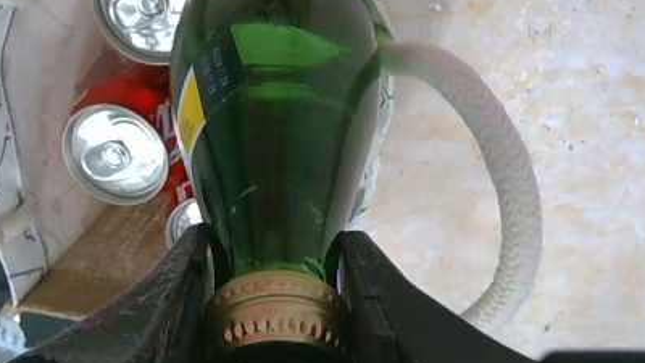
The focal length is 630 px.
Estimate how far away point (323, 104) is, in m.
0.152
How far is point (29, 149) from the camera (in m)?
0.298
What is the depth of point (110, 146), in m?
0.301
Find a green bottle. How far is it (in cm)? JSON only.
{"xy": [273, 58], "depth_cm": 15.7}
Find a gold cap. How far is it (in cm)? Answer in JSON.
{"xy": [276, 325], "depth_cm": 10.7}
